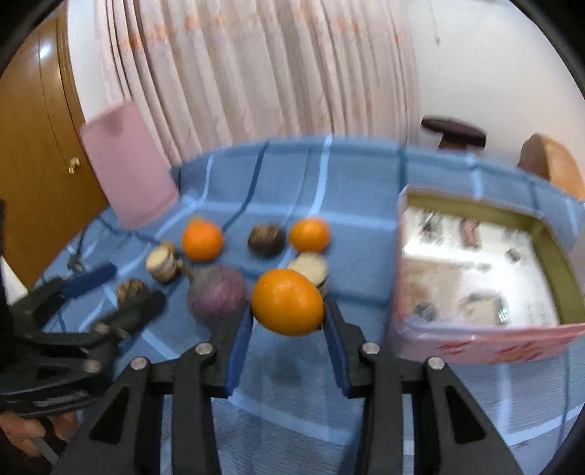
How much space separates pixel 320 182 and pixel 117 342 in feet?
0.897

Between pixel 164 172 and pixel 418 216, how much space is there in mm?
413

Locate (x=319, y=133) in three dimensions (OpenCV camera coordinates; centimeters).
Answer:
(20.1, -70.8, 121.8)

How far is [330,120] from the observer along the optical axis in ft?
3.902

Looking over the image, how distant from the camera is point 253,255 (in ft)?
0.753

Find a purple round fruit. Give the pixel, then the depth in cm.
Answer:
(216, 292), 15.0 cm

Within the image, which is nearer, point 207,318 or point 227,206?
point 207,318

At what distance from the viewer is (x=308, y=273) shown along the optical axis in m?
0.162

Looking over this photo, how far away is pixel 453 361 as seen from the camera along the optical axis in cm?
10.3

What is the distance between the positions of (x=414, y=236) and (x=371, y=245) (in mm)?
46

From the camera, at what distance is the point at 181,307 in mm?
193

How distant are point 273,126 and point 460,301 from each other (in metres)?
1.201

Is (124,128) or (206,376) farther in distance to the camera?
(124,128)

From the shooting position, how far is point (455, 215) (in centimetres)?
18.7

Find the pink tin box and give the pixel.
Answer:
[486, 340]

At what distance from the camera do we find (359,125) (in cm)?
139.3

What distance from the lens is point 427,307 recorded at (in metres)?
0.143

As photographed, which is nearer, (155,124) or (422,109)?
(155,124)

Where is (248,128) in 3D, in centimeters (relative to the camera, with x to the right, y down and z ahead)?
(-18.9, -62.4, 101.9)
